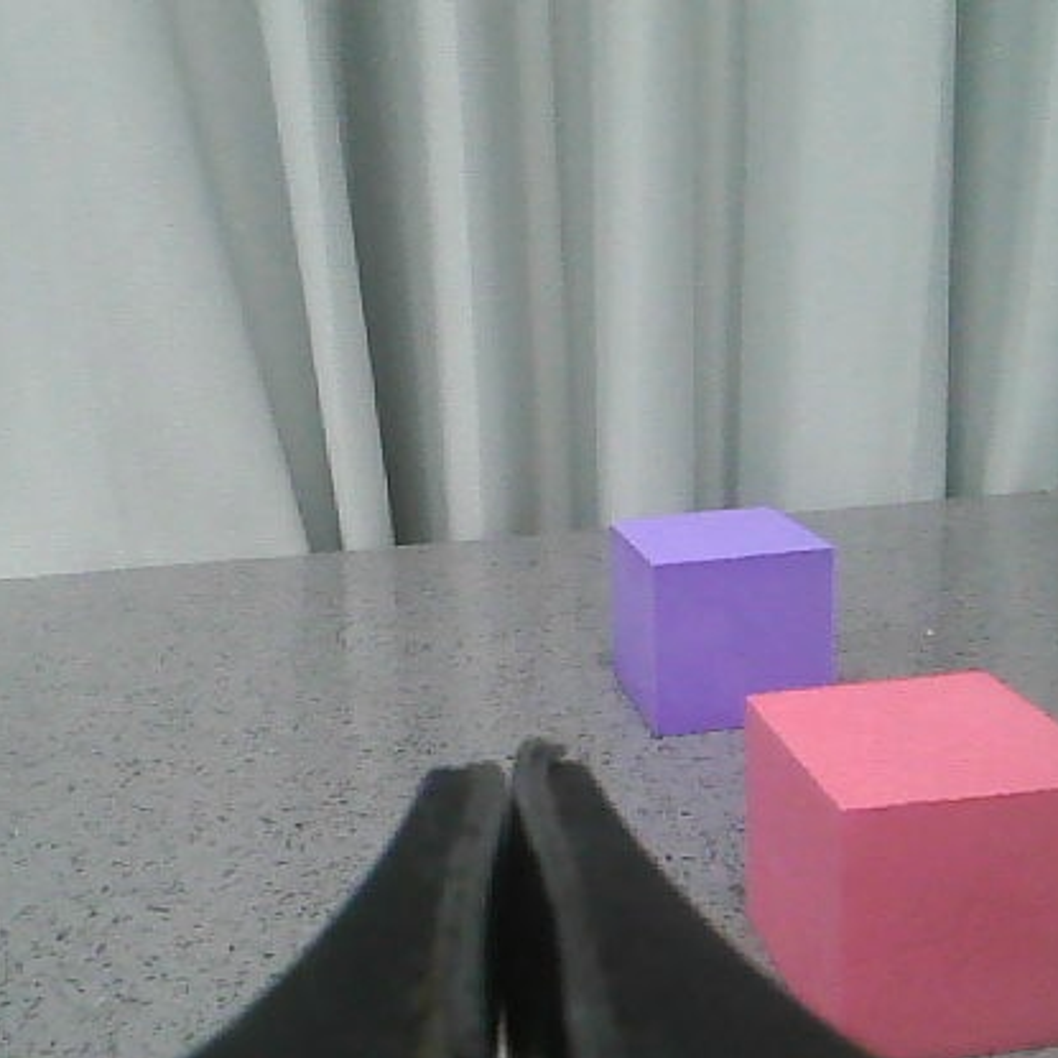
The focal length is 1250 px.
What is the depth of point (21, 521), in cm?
64.5
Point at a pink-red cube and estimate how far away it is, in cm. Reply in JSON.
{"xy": [939, 860], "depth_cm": 24.1}
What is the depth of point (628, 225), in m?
0.638
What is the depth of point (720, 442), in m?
0.709
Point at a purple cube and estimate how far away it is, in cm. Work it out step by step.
Location: (722, 592)
Endpoints: (616, 624), (835, 615)
Apparent size = √((835 - 616)² + (624 - 615)²) = 219 px
Physical size ≈ 7.5 cm
Depth = focal length · physical size / apparent size = 1250 · 7.5 / 219 = 42.8 cm
